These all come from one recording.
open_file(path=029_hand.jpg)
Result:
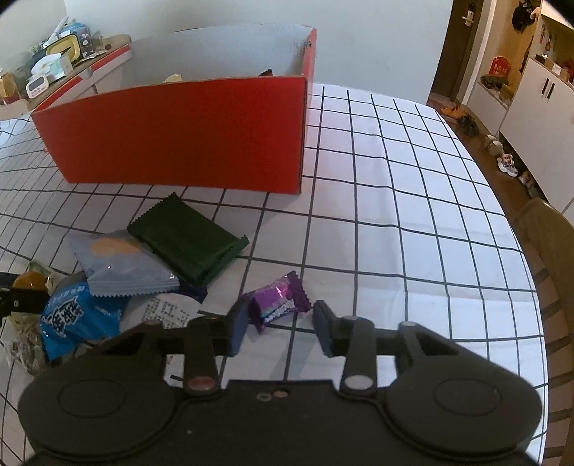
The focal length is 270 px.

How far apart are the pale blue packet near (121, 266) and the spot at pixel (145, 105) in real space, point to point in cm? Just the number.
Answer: 11.2
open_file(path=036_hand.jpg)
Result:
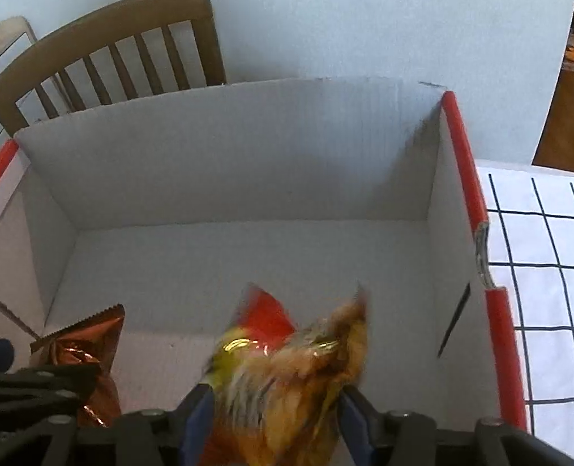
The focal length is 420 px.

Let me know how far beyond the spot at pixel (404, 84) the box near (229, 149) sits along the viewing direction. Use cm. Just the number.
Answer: 4.5
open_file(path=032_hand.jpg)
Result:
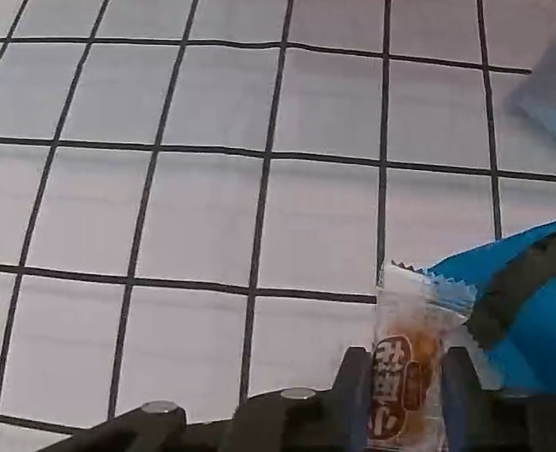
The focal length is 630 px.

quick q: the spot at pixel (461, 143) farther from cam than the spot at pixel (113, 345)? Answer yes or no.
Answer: Yes
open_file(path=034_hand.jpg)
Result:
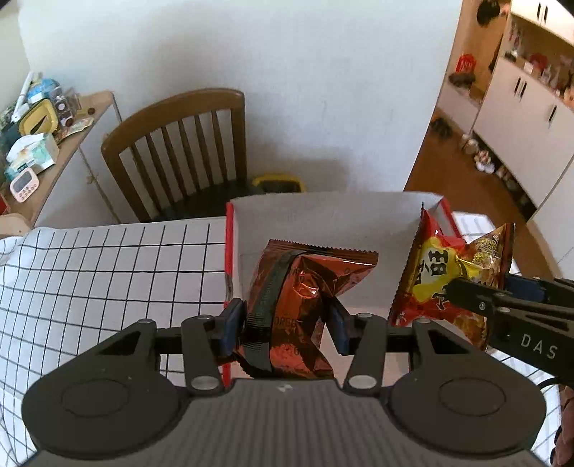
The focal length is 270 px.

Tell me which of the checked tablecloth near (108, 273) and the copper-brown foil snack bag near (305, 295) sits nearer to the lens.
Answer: copper-brown foil snack bag
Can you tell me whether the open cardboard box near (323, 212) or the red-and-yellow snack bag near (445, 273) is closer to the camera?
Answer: red-and-yellow snack bag
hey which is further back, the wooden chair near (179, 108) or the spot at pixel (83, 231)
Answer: wooden chair near (179, 108)
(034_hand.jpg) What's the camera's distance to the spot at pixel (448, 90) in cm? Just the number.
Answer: 204.6
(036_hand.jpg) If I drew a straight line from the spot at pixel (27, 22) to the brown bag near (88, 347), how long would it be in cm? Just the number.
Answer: 100.0
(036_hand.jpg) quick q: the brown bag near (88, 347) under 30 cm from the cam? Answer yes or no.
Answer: Yes
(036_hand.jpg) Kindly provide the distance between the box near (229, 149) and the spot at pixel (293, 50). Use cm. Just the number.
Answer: 77.1
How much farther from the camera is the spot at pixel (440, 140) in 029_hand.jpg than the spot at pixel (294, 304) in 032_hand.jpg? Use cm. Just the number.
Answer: 11.1
